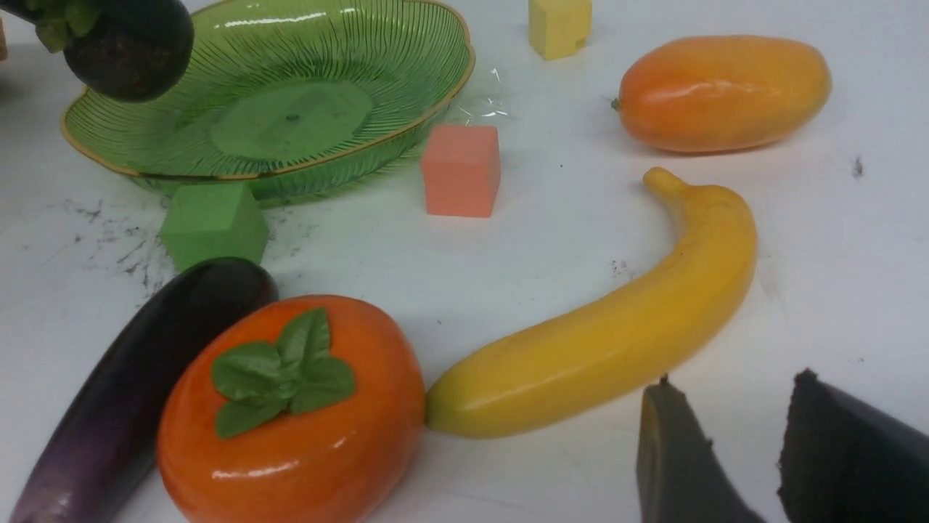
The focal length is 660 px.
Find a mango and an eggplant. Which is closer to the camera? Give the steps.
Mango: pixel (721, 93), depth ≈ 34.8 cm
Eggplant: pixel (95, 463), depth ≈ 22.4 cm
Compare the depths: 22.4 < 34.8
Closer: eggplant
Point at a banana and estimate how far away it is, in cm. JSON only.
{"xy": [585, 357], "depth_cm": 24.6}
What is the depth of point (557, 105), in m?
0.441
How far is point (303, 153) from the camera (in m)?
0.416
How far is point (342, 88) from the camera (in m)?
0.478
